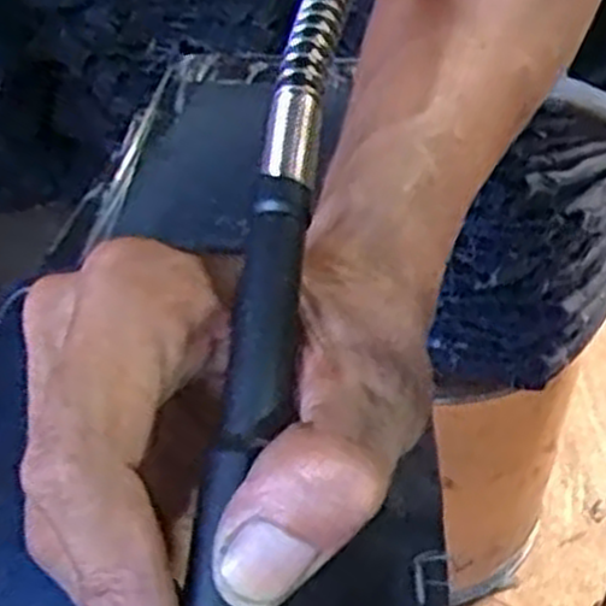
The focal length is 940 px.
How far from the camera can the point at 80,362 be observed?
18.8 centimetres

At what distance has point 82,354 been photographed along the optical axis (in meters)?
0.189

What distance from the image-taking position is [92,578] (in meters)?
0.180

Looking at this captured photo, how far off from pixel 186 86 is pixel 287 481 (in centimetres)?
30.7

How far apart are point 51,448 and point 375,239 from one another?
0.389ft

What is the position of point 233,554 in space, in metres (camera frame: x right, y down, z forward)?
(-0.014, 0.048, 0.178)

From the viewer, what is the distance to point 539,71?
0.334m

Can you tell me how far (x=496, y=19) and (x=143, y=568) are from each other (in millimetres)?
229

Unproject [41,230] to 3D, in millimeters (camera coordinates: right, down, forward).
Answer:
(-526, -136, 2051)

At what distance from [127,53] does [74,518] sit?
1.462 metres

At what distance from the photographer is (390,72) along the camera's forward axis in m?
0.311

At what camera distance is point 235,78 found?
0.459 meters

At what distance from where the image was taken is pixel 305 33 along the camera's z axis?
0.815ft

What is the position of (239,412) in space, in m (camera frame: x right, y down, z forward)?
(-0.013, 0.023, 0.199)

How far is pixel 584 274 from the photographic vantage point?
88.0cm

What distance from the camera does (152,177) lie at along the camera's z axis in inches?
15.86
